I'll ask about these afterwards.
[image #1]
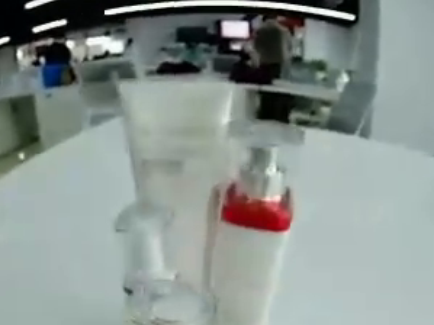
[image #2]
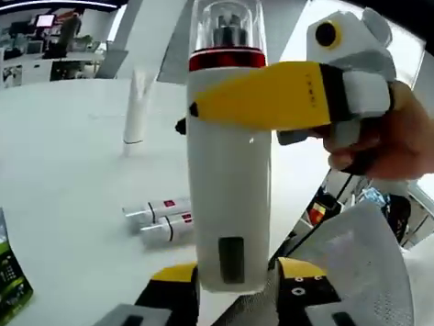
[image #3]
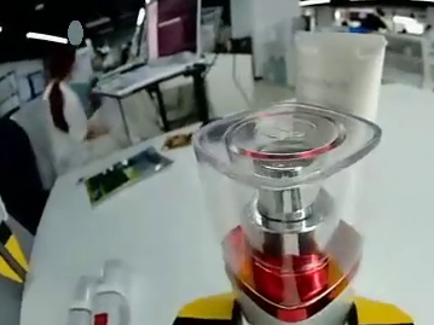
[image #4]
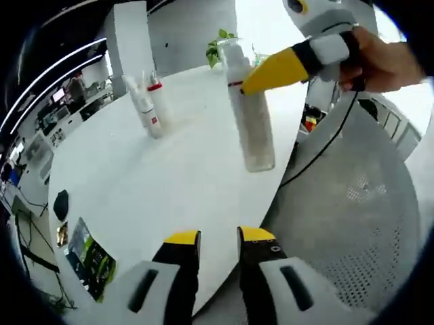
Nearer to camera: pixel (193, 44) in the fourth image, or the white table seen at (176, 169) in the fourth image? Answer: the white table seen at (176, 169) in the fourth image
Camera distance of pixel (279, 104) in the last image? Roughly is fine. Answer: about 46cm
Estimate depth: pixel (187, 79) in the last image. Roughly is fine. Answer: about 86cm
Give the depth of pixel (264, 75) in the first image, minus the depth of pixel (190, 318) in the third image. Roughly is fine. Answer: 233cm
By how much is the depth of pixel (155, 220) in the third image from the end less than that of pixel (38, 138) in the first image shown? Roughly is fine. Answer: 295cm
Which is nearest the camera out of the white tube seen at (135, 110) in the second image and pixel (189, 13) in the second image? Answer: the white tube seen at (135, 110) in the second image
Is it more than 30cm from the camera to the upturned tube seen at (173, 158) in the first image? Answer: no
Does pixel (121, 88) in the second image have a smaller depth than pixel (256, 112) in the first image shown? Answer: yes
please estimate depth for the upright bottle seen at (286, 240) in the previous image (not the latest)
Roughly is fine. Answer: about 7cm
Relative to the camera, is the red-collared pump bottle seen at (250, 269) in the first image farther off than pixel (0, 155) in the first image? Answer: no
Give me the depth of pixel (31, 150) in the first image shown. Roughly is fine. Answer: about 294cm
